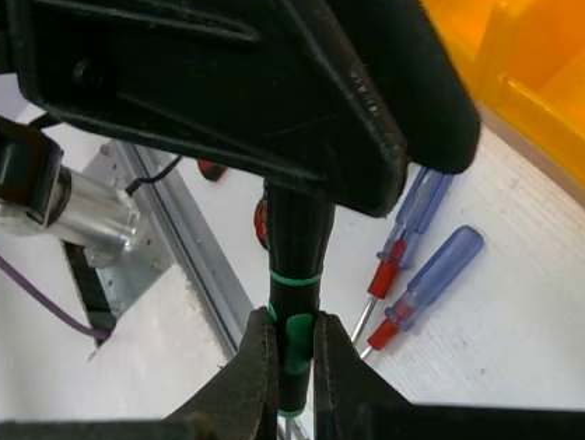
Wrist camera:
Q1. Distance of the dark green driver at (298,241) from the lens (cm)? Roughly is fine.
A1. The dark green driver at (298,241) appears at a camera distance of 12 centimetres.

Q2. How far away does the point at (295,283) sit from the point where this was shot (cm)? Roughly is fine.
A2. From the lens, the point at (295,283) is about 13 centimetres away.

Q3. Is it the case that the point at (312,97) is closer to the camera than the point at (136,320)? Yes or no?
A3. Yes.

